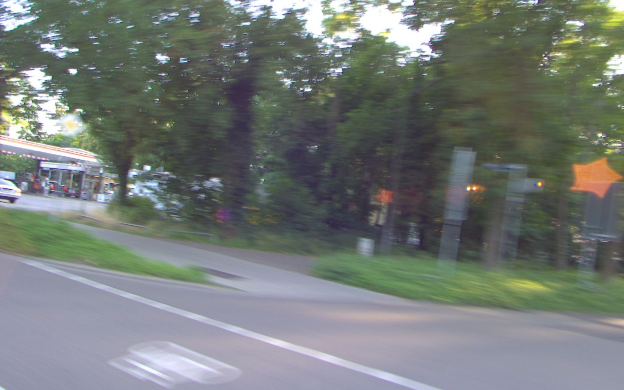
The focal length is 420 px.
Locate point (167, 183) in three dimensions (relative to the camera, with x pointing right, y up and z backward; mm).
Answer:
(-6922, 553, -19867)

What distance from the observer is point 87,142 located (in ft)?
243

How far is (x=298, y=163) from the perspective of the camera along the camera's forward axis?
2743 centimetres

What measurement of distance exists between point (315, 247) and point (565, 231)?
59.5ft

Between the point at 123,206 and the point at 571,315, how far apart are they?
19.7 m

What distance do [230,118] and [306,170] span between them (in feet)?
37.3

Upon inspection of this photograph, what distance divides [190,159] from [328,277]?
430 inches

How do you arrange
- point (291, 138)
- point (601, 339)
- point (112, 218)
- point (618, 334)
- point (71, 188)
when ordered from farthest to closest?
point (71, 188) → point (291, 138) → point (112, 218) → point (618, 334) → point (601, 339)

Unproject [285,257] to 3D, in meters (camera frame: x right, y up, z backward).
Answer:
(-1.01, -2.23, -15.66)

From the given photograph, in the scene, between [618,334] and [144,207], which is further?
[144,207]

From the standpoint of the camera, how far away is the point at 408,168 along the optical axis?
22.0 m

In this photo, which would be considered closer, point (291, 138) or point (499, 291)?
point (499, 291)

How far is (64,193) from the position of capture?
49771 millimetres

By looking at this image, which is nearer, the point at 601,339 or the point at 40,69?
the point at 601,339

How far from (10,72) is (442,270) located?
13518mm

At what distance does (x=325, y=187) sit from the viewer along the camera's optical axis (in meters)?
24.0

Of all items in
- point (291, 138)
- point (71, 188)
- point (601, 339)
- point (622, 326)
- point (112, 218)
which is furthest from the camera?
point (71, 188)

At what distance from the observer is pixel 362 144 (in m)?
22.5

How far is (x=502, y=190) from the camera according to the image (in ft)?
42.9

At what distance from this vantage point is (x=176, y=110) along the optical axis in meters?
19.6

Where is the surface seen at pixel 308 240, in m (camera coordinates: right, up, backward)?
(-0.19, -1.94, -18.63)

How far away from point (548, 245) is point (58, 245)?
95.4ft

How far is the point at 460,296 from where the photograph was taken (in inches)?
445
